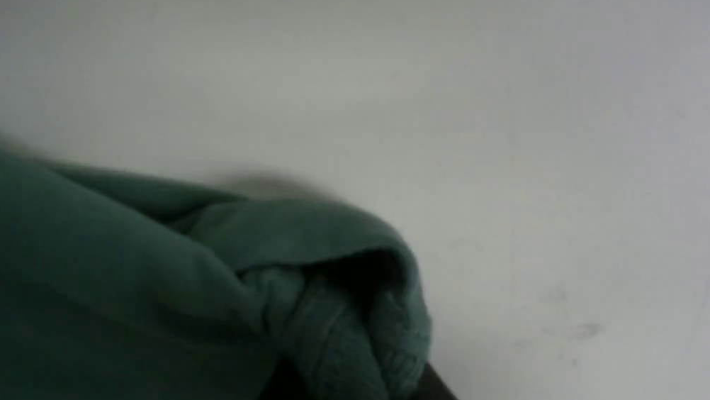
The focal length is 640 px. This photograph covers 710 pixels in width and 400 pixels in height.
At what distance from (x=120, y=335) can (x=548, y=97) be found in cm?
7.7

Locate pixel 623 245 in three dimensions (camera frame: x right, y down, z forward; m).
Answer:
(0.037, 0.006, 0.092)

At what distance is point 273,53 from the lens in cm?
9.0

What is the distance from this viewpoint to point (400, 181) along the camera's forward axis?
93mm

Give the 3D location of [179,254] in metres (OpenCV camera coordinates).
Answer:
(-0.027, 0.008, 0.099)

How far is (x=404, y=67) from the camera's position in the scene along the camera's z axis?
0.09 metres

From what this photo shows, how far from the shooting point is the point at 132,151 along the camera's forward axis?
9.7cm

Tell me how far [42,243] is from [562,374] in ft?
0.28

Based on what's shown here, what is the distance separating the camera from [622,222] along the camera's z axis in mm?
91

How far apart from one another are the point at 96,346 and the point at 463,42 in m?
0.08

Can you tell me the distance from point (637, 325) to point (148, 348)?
7.7cm

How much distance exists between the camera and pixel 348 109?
91mm

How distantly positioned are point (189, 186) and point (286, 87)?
23 millimetres

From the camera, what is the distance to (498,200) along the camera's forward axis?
92 millimetres

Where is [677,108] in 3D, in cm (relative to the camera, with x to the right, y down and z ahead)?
(4.2, -1.2, 8.6)

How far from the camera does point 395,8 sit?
8.6cm

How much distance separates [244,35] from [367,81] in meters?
0.02

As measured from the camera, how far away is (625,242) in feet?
0.30
